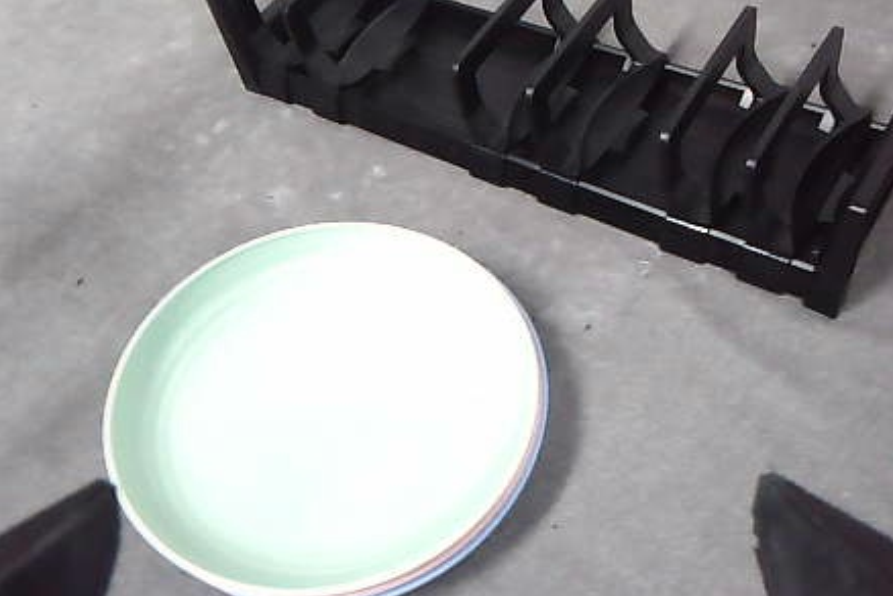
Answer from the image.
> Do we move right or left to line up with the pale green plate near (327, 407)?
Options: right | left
left
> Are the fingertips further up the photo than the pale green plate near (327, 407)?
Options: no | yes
no
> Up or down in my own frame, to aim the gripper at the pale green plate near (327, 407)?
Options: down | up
down
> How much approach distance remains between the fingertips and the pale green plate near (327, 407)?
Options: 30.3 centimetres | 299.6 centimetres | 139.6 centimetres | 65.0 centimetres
30.3 centimetres
